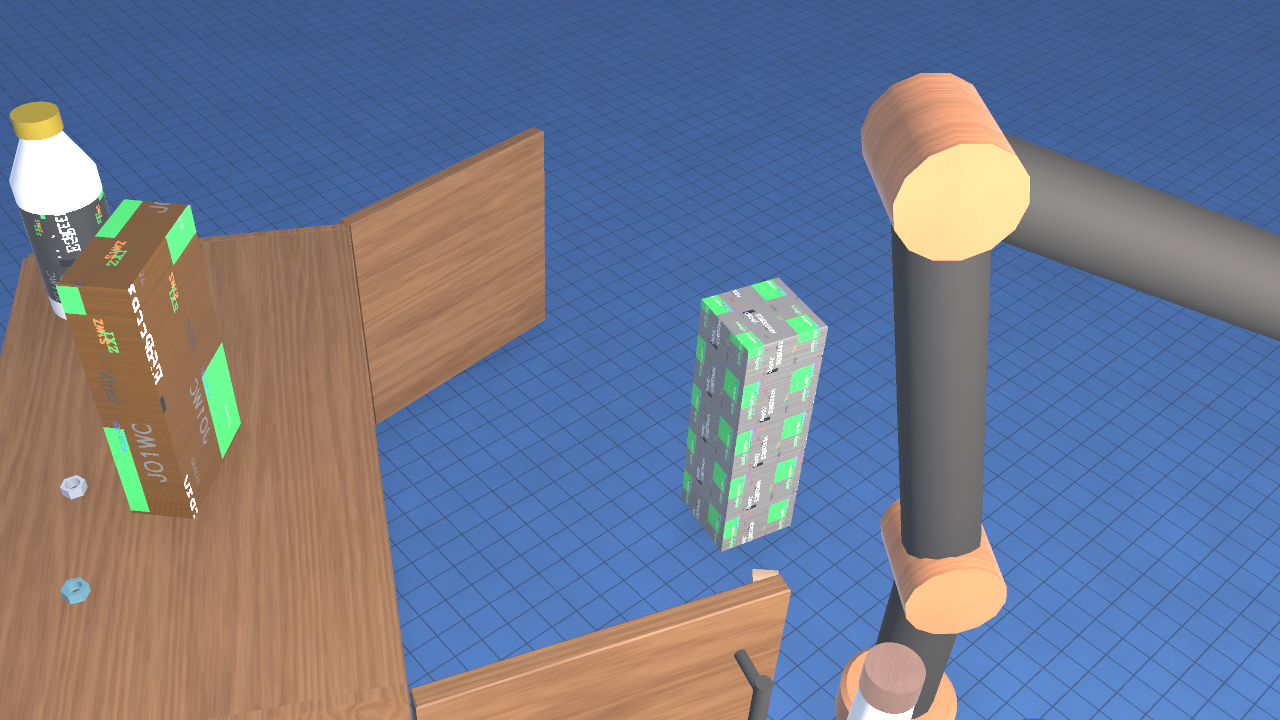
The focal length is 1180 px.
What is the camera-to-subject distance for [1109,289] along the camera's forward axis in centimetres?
135.7

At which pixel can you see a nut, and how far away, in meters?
[74, 586], 0.677 meters

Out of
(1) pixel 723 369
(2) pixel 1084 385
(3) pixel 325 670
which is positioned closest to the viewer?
(3) pixel 325 670

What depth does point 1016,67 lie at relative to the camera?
5.901 feet

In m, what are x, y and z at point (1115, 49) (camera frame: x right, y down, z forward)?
(0.755, -0.493, 1.866)

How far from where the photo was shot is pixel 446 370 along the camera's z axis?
1168 millimetres

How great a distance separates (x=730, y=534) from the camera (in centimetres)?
101.4

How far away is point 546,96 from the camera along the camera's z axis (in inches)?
65.16

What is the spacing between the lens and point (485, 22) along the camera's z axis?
1833mm

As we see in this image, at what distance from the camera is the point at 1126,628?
98.1 cm

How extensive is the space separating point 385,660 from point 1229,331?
1.049 metres

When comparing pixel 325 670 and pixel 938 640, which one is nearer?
pixel 325 670

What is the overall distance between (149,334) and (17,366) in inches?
9.86

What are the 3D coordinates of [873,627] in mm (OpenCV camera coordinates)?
(193, 221, 969)

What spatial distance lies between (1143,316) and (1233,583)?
0.386 m

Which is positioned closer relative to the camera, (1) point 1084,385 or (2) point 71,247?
(2) point 71,247

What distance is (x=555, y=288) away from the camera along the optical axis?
1308 mm

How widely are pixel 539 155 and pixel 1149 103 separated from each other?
1052 mm
